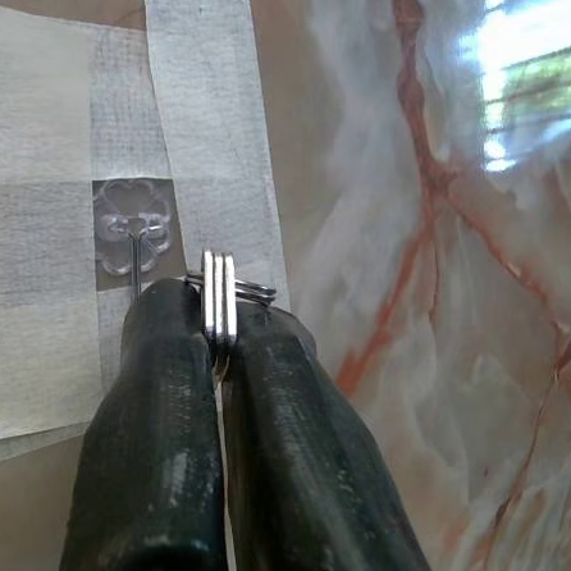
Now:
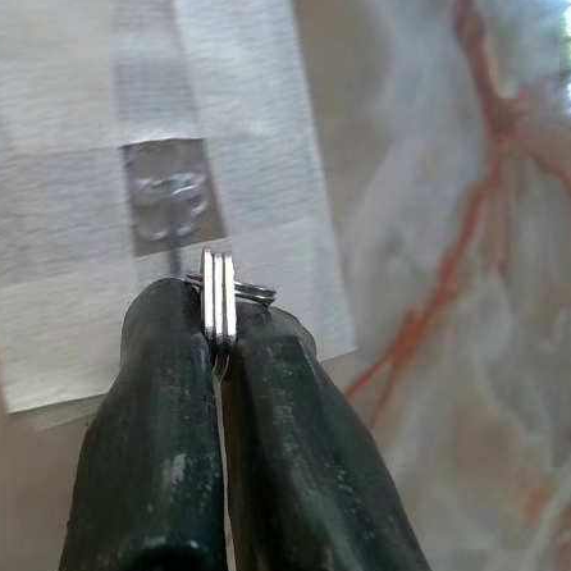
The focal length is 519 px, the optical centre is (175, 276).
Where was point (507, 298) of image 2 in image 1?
[435, 343]
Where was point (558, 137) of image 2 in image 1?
[481, 199]
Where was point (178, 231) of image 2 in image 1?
[141, 267]
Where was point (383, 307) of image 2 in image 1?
[326, 348]
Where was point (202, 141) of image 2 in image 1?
[170, 182]
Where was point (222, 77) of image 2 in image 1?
[190, 122]
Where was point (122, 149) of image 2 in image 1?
[92, 184]
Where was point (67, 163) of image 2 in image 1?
[35, 195]
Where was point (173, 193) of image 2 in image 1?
[139, 232]
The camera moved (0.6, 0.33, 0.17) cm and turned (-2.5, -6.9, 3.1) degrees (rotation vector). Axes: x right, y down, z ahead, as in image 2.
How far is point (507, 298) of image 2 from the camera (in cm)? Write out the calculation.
Match in image 1: (435, 343)
Lens distortion: small
With the camera's turn undone = (435, 343) rotated by (2.5, 6.9, -3.1) degrees = (520, 307)
Disparity in x = 520 - 507 = 13 px
Pixels from centre = 520 - 175 = 345 px
Depth = (focal length × move right - pixels from centre × move ahead) / disparity = (519 × 0.6 - 345 × 0.17) / 13 = (311.4 - 58.65) / 13 = 252.75 / 13 = 19.4 cm
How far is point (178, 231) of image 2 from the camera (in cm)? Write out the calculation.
Match in image 1: (141, 267)
Lens distortion: small
With the camera's turn undone = (141, 267) rotated by (2.5, 6.9, -3.1) degrees = (203, 244)
Disparity in x = 203 - 178 = 25 px
Pixels from centre = 203 - 175 = 28 px
Depth = (focal length × move right - pixels from centre × move ahead) / disparity = (519 × 0.6 - 28 × 0.17) / 25 = (311.4 - 4.76) / 25 = 306.64 / 25 = 12.3 cm
